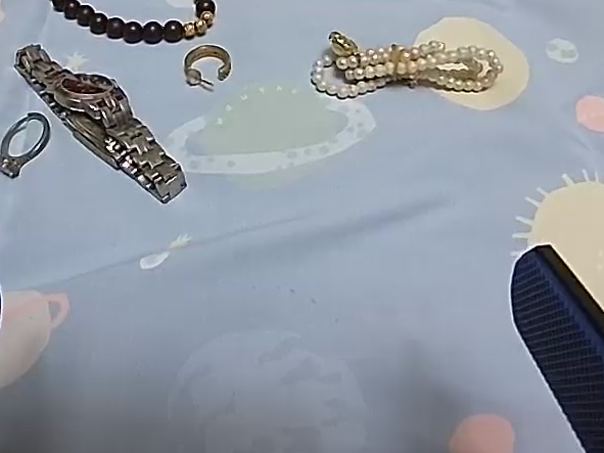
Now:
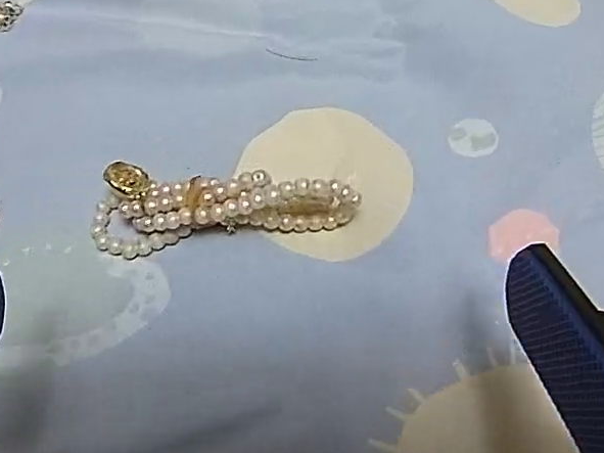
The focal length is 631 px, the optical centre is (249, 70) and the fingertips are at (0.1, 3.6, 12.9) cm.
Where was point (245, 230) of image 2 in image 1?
[422, 85]
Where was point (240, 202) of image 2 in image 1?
[428, 60]
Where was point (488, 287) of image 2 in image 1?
[578, 137]
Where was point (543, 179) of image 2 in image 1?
out of view
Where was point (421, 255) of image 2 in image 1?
[535, 112]
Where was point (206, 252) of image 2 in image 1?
[396, 98]
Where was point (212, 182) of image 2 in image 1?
[406, 47]
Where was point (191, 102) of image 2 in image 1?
[374, 4]
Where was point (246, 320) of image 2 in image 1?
[429, 140]
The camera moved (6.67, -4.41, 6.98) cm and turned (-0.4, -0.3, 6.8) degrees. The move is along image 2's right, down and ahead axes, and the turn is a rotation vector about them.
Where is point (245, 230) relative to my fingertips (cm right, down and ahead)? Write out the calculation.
Same point in image 1: (422, 85)
Lens distortion: small
Without the rotation = (422, 85) rotated by (0.4, 0.3, -6.8) degrees = (426, 60)
Disparity in x = 426 − 245 = 181 px
Pixels from centre = 426 − 249 = 177 px
Depth = (focal length × move right − pixels from centre × move ahead) / disparity = (631 × 6.67 − 177 × 6.98) / 181 = (4208.77 − 1235.46) / 181 = 2973.31 / 181 = 16.4 cm
Right of the camera = (x − centre x) × depth / focal length = (245 − 249) × 16.4 / 631 = -0.1 cm
Down from the camera = (y − centre y) × depth / focal length = (230 − 70) × 16.4 / 631 = 4.2 cm
From the fingertips = (right, down, depth) − fingertips = (-0.1, 4.2, 16.4) − (0.1, 3.6, 12.9) = (-0.2, 0.6, 3.5) cm
If I closed now, would that point be between the fingertips? no
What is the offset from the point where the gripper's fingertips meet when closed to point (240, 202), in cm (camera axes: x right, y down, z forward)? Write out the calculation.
Same point in image 1: (428, 60)
Lens distortion: small
Without the rotation = (428, 60) rotated by (0.4, 0.3, -6.8) degrees = (429, 34)
Disparity in x = 429 − 240 = 189 px
Pixels from centre = 429 − 249 = 180 px
Depth = (focal length × move right − pixels from centre × move ahead) / disparity = (631 × 6.67 − 180 × 6.98) / 189 = (4208.77 − 1256.4) / 189 = 2952.37 / 189 = 15.6 cm
Right of the camera = (x − centre x) × depth / focal length = (240 − 249) × 15.6 / 631 = -0.2 cm
Down from the camera = (y − centre y) × depth / focal length = (202 − 70) × 15.6 / 631 = 3.3 cm
From the fingertips = (right, down, depth) − fingertips = (-0.2, 3.3, 15.6) − (0.1, 3.6, 12.9) = (-0.3, -0.3, 2.7) cm
If I closed now, would that point be between the fingertips? no
